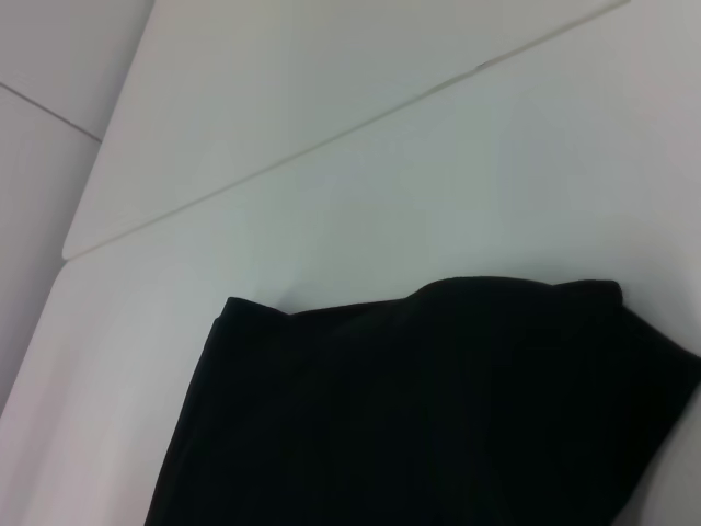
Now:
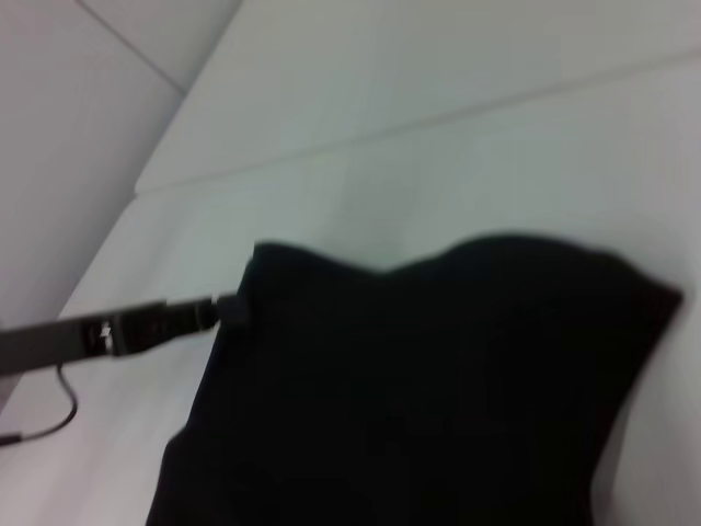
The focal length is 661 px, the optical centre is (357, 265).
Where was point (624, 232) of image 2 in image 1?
[608, 217]
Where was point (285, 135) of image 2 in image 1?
[211, 170]
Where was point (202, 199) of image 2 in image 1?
[134, 255]
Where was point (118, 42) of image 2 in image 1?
[17, 102]
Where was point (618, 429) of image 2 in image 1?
[655, 457]
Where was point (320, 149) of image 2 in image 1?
[251, 179]
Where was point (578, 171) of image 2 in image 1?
[539, 156]
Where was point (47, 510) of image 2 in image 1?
out of view
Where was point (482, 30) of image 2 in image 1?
[400, 20]
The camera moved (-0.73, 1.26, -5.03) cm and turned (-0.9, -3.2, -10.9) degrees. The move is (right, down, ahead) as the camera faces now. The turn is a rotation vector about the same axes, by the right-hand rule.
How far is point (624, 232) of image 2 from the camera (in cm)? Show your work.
Match in image 1: (608, 217)
Lens distortion: small
Without the rotation = (608, 217) rotated by (0.9, 3.2, 10.9) degrees = (657, 258)
Parallax in x = 657 - 624 = 33 px
Pixels from centre = 657 - 357 = 300 px
Depth = (focal length × move right - pixels from centre × move ahead) / parallax = (661 × (-0.73) - 300 × (-5.03)) / 33 = (-482.53 - (-1509)) / 33 = 1026.47 / 33 = 31.1 cm
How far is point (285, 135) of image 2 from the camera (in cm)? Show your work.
Match in image 1: (211, 170)
Lens distortion: small
Without the rotation = (211, 170) rotated by (0.9, 3.2, 10.9) degrees = (270, 138)
Parallax in x = 270 - 285 = -15 px
Pixels from centre = 270 - 357 = -87 px
Depth = (focal length × move right - pixels from centre × move ahead) / parallax = (661 × (-0.73) - (-87) × (-5.03)) / (-15) = (-482.53 - 437.61) / (-15) = -920.14 / (-15) = 61.3 cm
